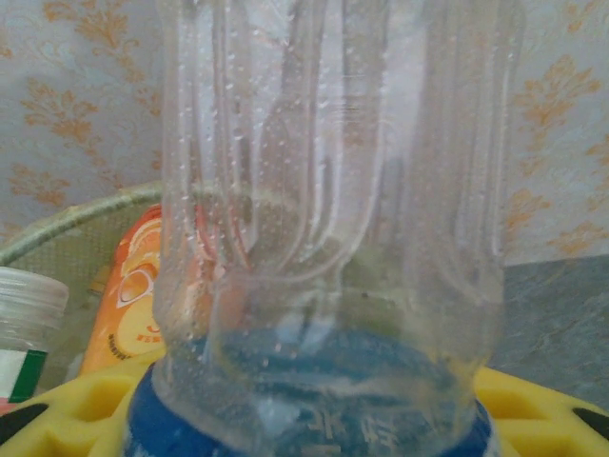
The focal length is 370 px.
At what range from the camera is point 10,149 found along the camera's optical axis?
0.986 ft

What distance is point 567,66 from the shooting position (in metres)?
0.25

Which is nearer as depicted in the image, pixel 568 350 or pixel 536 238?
pixel 568 350

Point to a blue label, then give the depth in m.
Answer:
(164, 425), 0.058 m

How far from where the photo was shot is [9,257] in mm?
200

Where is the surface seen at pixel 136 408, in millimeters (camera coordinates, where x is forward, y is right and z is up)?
(63, -29, -31)

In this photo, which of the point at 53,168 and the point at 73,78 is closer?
the point at 73,78

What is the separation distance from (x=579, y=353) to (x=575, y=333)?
20 millimetres

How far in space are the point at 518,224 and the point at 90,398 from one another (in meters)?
0.40

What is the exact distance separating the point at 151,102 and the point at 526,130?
28.6 centimetres

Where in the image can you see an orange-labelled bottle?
(128, 305)

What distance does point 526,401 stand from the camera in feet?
0.21

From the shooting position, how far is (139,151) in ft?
1.00

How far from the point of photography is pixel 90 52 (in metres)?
0.24

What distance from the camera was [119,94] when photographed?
0.26 metres

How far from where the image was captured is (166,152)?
0.29 metres

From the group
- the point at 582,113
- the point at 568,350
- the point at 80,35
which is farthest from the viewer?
the point at 568,350

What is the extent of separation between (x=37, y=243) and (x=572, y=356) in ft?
1.46

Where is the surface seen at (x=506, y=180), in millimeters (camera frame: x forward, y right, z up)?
(327, 175, 40)
